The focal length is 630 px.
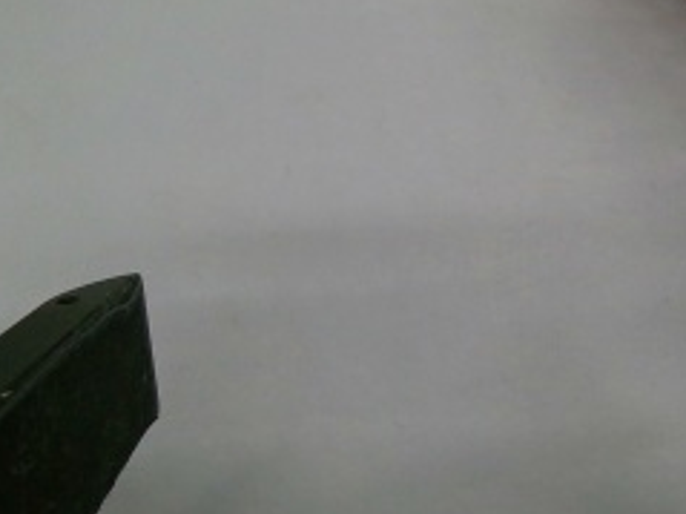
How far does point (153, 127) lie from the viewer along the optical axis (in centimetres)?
19.5

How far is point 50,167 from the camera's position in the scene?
18.7cm

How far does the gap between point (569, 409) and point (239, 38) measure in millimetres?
166

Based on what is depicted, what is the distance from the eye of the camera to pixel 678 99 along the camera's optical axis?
0.617 feet

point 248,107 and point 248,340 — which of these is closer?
point 248,340

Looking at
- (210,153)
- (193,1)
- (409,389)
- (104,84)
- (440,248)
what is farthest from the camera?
(193,1)

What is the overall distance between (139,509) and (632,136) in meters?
0.16

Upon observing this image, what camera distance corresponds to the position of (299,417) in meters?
0.13

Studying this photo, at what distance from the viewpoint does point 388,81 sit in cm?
20.3

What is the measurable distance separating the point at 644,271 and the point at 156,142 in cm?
14.1

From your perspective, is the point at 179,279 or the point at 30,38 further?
the point at 30,38

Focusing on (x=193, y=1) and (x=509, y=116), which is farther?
(x=193, y=1)

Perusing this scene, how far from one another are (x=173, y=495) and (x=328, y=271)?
6.2 centimetres

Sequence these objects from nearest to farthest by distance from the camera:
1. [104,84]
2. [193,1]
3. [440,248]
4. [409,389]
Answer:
[409,389]
[440,248]
[104,84]
[193,1]

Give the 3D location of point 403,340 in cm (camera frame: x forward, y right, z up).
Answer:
(14.3, 1.4, -1.9)

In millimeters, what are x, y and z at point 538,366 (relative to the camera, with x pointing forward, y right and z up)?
(135, 44, -24)

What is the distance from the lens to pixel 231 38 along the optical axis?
223mm

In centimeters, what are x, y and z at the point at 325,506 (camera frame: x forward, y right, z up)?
(12.0, -0.3, -4.9)

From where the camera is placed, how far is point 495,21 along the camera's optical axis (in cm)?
22.1

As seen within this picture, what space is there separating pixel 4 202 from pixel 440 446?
0.14m

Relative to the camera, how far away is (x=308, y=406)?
0.13 metres

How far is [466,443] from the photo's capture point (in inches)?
4.94
